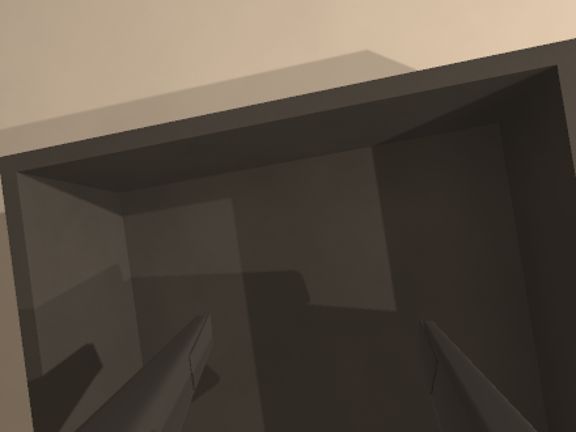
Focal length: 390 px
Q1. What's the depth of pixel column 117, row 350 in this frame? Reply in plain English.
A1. It's roughly 20.4 cm from the lens.

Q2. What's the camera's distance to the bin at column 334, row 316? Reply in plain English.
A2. Approximately 19.8 cm.

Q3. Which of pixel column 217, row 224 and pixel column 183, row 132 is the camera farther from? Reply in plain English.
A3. Pixel column 217, row 224 is farther.

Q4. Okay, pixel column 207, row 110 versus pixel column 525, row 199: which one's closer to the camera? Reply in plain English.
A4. Pixel column 525, row 199 is in front.

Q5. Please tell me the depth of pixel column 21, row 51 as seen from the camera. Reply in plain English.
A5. I'd estimate 25.5 cm.

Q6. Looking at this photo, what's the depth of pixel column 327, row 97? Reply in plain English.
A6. That's 14.3 cm.

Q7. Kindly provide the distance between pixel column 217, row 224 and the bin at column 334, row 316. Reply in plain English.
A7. roughly 7.9 cm

